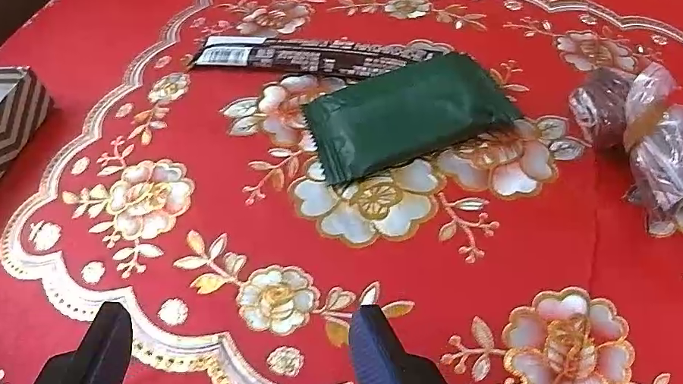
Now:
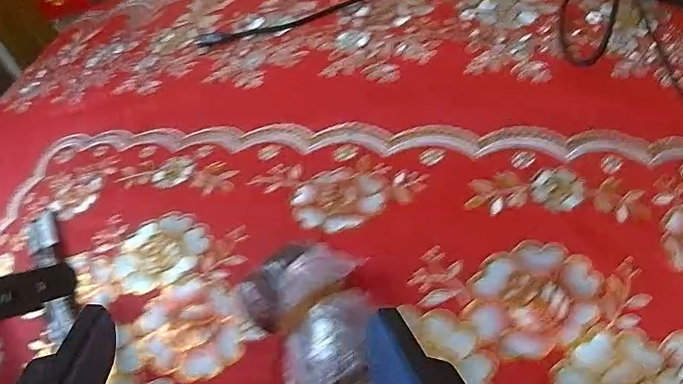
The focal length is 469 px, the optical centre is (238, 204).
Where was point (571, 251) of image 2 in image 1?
out of view
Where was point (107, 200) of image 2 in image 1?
[323, 24]
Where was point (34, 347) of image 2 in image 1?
[254, 166]
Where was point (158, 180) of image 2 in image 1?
[390, 11]
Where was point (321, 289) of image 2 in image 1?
[668, 96]
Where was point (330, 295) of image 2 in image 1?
[673, 104]
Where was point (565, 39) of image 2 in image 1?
out of view
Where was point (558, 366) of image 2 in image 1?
out of view
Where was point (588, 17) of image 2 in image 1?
out of view
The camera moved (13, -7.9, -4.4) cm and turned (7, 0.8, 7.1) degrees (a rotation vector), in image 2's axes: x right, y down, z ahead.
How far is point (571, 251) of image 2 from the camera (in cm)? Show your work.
Same point in image 1: out of view, so can't triangulate
Estimated depth ≈ 17.1 cm
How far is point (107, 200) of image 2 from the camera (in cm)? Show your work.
Same point in image 1: (323, 24)
Lens distortion: too large to triangulate
Estimated depth ≈ 32.2 cm
